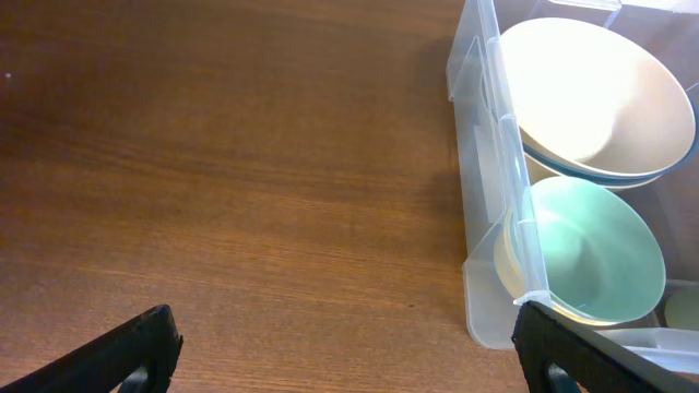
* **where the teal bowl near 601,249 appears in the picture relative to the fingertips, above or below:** above
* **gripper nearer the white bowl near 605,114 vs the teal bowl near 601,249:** teal bowl
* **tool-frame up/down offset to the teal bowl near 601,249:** 106 mm down
